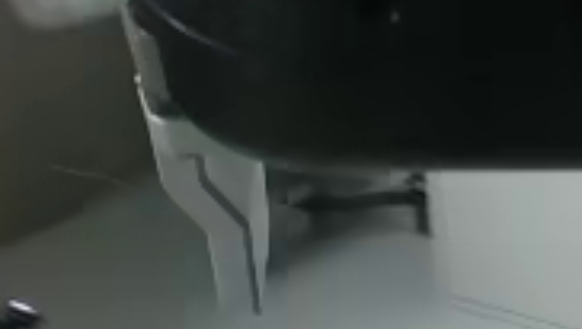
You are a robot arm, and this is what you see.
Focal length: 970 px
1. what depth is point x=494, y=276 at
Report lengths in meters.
1.735
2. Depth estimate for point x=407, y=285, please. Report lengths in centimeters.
192.8
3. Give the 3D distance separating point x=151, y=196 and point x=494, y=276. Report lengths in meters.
1.117
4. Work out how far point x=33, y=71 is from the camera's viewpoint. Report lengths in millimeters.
2300
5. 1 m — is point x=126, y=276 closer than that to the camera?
no
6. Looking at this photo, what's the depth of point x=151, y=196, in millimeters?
2572
